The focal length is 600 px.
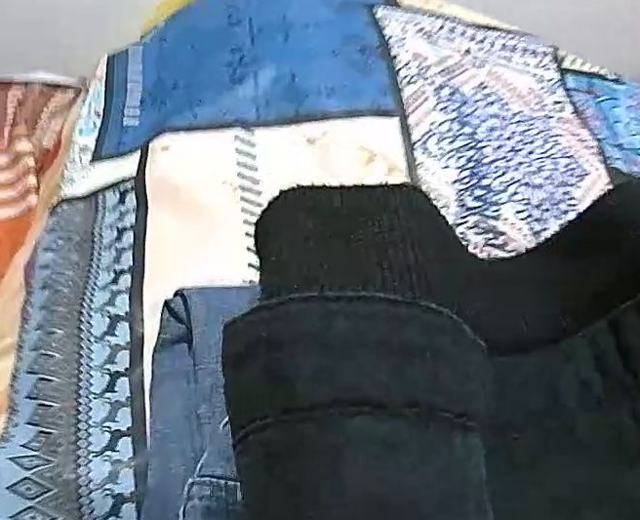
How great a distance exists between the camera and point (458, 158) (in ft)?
1.26

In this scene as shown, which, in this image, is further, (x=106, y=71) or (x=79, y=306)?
(x=106, y=71)

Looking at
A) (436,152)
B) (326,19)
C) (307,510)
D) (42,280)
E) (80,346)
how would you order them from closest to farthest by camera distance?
(307,510) → (80,346) → (42,280) → (436,152) → (326,19)

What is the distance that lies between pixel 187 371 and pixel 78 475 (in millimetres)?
71

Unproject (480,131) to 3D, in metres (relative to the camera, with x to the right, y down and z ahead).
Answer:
(0.107, -0.092, 0.399)

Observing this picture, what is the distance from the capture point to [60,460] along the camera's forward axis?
0.823 ft

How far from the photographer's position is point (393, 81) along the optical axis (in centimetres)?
40.7

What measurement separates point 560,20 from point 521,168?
1.11 metres

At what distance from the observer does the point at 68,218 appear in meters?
0.35

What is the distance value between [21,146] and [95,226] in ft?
0.98

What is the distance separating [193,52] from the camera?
43.2 centimetres

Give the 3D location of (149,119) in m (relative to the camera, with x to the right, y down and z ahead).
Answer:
(-0.117, -0.101, 0.399)

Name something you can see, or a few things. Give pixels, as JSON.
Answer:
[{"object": "black pants", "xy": [612, 493]}]

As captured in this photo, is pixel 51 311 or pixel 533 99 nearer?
pixel 51 311

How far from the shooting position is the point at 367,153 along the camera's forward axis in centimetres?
37.8

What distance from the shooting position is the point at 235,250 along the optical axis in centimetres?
31.9

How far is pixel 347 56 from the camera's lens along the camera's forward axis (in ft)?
1.37

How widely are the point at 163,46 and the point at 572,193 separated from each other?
0.32m
